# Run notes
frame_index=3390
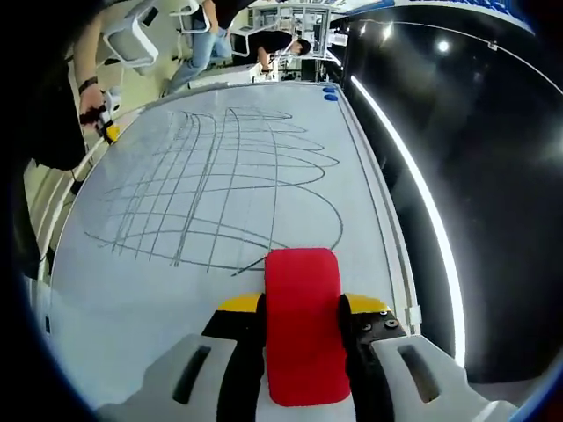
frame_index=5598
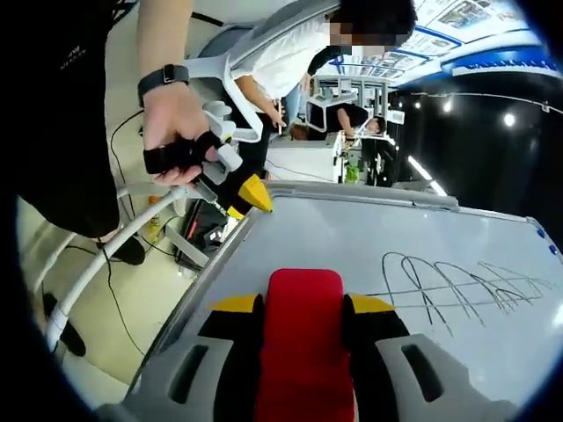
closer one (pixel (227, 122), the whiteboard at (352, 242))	The whiteboard at (352, 242)
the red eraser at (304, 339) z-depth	8.3 cm
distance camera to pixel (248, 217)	22.3 cm
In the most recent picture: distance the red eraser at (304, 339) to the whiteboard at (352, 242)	11.7 cm
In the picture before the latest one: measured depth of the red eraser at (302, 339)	9.1 cm
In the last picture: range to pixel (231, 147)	20.5 cm
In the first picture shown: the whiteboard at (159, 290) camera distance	11.7 cm
